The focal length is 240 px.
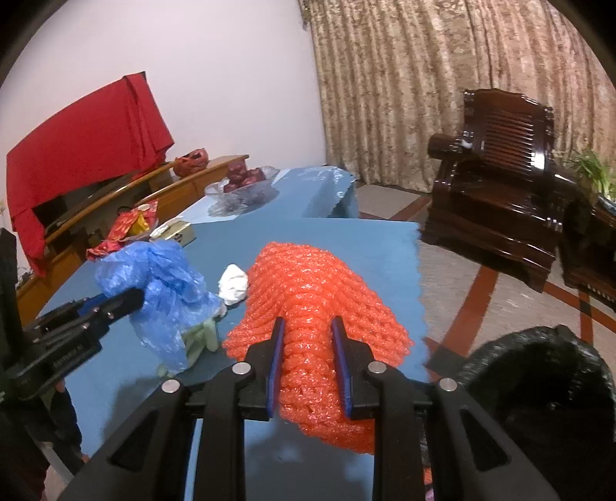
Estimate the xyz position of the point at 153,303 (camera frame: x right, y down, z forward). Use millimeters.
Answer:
(-131, 35, 168)

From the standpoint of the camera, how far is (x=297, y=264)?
14.4 cm

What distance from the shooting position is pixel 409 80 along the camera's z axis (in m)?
1.42

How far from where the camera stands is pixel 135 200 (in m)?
1.18

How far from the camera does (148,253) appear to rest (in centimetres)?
17.1

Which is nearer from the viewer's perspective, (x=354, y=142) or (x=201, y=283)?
(x=201, y=283)

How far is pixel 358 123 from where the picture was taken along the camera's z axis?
79.25 inches

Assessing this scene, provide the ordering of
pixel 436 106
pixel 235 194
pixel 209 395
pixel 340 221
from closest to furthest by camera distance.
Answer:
pixel 209 395 → pixel 340 221 → pixel 235 194 → pixel 436 106

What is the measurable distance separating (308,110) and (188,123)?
1.28 metres

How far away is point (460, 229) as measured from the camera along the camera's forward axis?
1058mm

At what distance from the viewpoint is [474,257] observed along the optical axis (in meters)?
1.09

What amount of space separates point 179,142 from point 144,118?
0.47 meters

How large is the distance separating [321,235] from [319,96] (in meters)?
2.41

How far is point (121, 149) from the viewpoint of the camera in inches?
37.11

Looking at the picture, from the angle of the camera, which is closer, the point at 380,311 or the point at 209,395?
the point at 209,395

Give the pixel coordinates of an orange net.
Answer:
[312, 293]

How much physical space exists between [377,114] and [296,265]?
226.4cm

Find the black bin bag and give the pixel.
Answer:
[539,370]

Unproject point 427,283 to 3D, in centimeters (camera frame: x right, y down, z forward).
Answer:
(56.1, 9.8, 101.5)
